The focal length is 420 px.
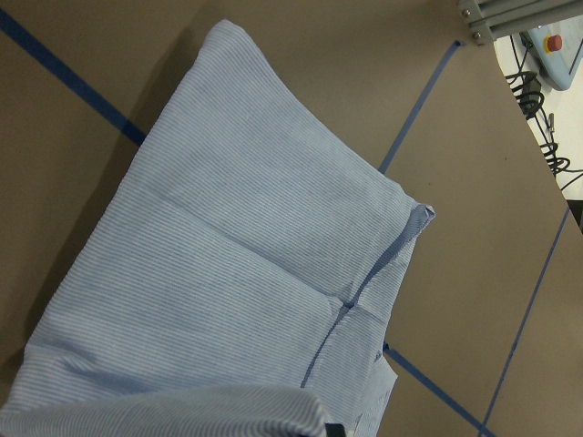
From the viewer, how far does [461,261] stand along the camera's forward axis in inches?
21.57

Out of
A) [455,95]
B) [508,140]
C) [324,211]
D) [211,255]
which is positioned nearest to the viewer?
[211,255]

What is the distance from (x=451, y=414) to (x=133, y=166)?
1.647ft

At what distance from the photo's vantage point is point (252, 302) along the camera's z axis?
361 mm

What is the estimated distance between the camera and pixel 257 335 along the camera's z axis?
14.38 inches

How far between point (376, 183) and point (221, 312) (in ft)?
0.677

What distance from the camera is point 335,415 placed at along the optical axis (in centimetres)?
41.9

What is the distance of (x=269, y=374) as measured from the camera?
0.377 m

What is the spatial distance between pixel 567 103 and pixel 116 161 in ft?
3.262

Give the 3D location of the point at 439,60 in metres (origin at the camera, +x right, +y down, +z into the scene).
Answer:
(0.173, -0.188, 0.496)

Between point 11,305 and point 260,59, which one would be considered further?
point 260,59

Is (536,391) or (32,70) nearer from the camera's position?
(32,70)

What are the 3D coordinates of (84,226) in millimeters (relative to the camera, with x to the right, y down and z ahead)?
(-139, 4, 283)

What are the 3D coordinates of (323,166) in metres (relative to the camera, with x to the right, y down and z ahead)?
(0.030, -0.051, 0.396)

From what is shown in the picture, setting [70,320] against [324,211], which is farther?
[324,211]

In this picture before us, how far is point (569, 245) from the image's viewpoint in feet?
2.442

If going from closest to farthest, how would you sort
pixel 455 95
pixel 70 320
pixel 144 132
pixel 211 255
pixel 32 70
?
pixel 32 70 < pixel 70 320 < pixel 144 132 < pixel 211 255 < pixel 455 95

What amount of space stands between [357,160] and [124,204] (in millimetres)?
225

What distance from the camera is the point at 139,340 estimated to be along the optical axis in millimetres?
307

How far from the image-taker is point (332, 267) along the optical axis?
16.14 inches

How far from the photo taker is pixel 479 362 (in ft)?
1.928

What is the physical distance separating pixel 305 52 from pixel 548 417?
755 mm

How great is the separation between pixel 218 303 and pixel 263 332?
0.053 metres
